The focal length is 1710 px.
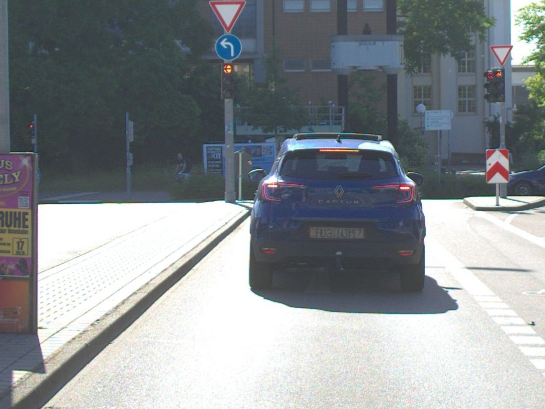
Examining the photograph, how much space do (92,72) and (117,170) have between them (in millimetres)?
4485

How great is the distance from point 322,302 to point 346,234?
800mm

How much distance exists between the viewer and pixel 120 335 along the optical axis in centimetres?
1256

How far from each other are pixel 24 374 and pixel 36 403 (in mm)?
956

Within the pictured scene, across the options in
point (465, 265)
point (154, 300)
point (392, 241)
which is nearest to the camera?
point (154, 300)

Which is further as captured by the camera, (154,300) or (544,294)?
(544,294)

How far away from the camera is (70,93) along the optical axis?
76015 millimetres

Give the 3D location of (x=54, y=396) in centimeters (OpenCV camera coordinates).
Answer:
(-124, 108, 978)

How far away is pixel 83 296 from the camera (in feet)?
50.0

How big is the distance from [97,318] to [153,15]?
219 feet

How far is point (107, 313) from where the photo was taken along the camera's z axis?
543 inches

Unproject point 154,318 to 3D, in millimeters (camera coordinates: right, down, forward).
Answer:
(-999, 962, 14600)

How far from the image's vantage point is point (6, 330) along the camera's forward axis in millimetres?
12099

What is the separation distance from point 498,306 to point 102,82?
6107cm

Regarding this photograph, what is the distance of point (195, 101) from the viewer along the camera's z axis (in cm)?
7924

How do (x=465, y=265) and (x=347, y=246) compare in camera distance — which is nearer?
(x=347, y=246)

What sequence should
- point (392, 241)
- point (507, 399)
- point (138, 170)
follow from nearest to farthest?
point (507, 399) → point (392, 241) → point (138, 170)

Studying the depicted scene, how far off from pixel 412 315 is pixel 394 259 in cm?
139

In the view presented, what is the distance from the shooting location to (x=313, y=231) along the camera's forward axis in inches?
657

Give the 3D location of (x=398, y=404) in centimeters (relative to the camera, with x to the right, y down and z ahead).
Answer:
(74, 118, 1015)

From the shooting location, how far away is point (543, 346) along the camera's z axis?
13.1 metres

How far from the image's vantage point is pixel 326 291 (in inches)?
687
